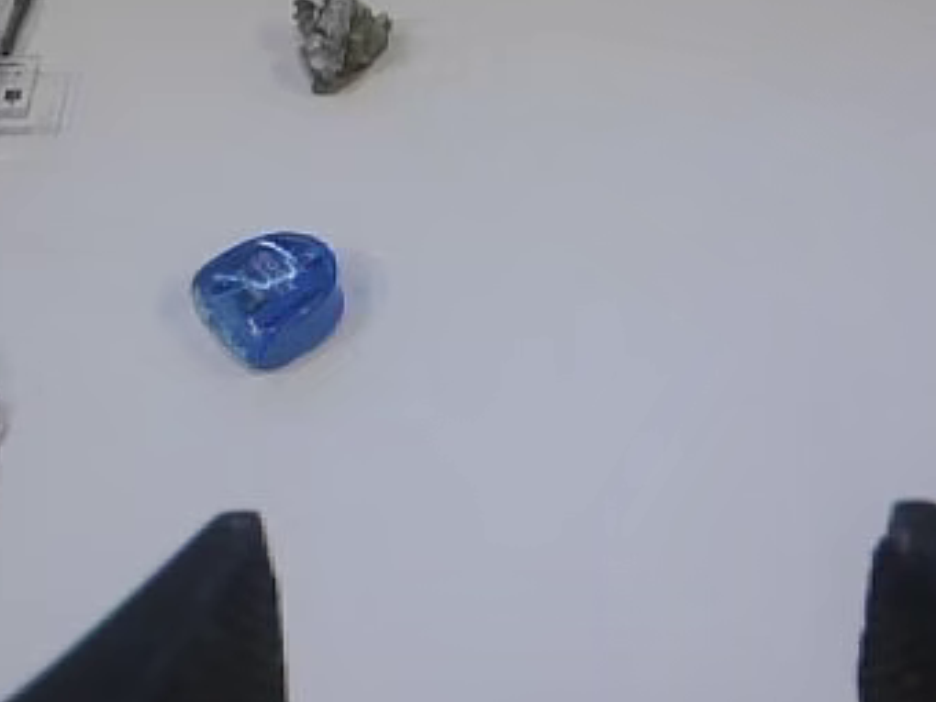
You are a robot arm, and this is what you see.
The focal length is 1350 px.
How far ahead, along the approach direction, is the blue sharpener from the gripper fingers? 25.1 cm
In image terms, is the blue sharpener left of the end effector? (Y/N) Y
